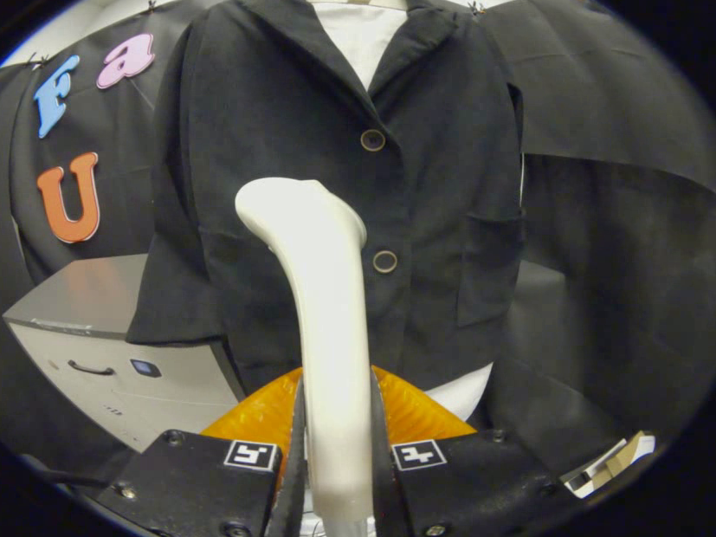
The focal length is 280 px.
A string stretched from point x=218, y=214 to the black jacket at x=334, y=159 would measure 111 mm.
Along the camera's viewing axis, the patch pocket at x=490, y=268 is 286 mm out.
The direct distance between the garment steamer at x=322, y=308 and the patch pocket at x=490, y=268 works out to 229 mm.
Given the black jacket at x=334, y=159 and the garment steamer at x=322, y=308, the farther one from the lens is the black jacket.
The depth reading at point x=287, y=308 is 242 mm.
